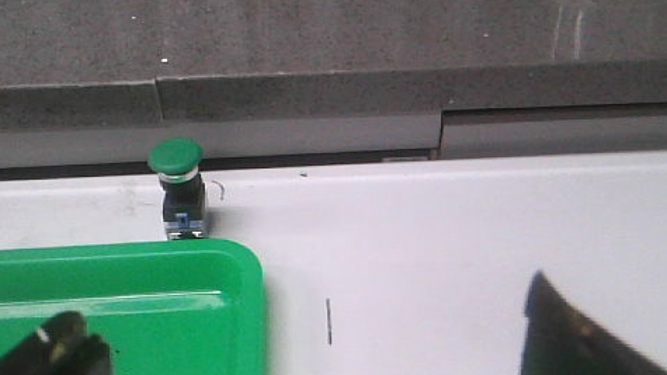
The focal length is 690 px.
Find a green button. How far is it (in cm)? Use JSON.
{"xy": [177, 155], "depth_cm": 48.8}
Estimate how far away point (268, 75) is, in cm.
53.3
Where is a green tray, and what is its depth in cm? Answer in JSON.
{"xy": [177, 308], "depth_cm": 47.2}
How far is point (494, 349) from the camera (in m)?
0.437
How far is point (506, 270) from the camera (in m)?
0.490
